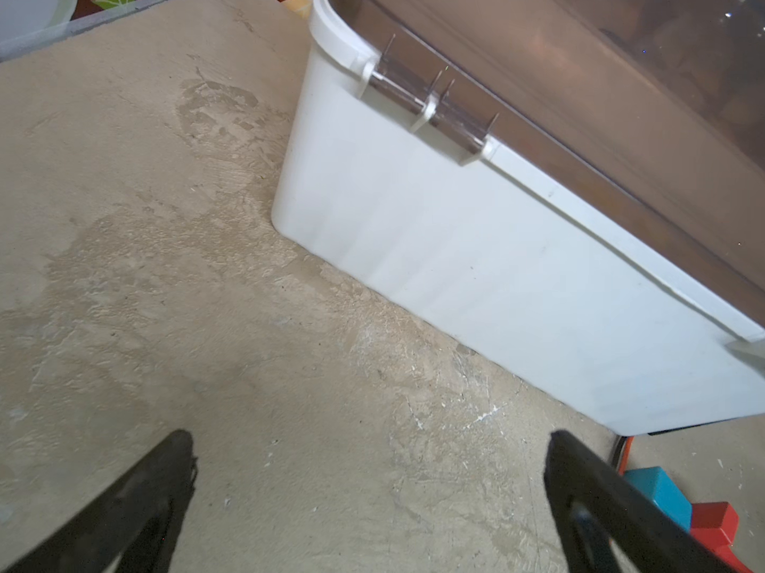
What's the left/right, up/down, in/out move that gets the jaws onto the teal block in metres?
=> 0.191 m to the right, 0.149 m down, 0.085 m forward
